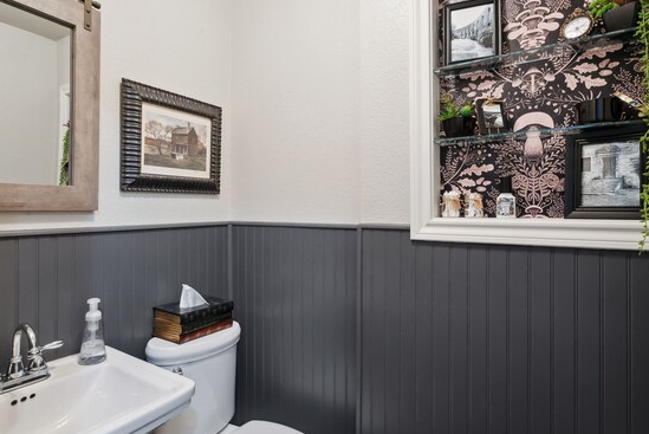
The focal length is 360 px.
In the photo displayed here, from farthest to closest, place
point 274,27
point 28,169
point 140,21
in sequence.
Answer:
point 274,27, point 140,21, point 28,169

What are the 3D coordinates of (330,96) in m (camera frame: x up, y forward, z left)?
(0.53, 1.58, -0.02)

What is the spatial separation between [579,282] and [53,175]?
1.66 m

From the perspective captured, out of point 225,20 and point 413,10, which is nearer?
point 413,10

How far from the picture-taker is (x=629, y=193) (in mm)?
1060

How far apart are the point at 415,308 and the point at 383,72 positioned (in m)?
0.87

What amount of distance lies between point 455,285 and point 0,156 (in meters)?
1.49

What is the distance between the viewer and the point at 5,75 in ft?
3.49

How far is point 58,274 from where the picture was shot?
3.79 feet

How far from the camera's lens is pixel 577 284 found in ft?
3.51

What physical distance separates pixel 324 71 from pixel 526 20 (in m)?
0.76

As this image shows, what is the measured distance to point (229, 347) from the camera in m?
1.50

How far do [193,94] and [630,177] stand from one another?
1.65 meters

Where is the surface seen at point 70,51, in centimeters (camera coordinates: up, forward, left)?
(56, 118, 87)

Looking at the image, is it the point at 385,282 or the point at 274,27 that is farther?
the point at 274,27

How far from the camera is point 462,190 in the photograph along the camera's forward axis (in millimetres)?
1325

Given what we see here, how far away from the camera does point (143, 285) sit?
4.67ft

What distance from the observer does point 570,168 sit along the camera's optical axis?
44.5 inches

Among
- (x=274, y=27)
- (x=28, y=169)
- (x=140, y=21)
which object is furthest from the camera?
(x=274, y=27)

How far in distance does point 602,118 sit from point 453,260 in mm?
580

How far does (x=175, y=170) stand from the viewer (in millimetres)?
1560

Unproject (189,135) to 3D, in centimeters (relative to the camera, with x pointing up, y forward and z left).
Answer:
(37, 162, 62)

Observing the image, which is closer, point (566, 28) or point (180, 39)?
point (566, 28)
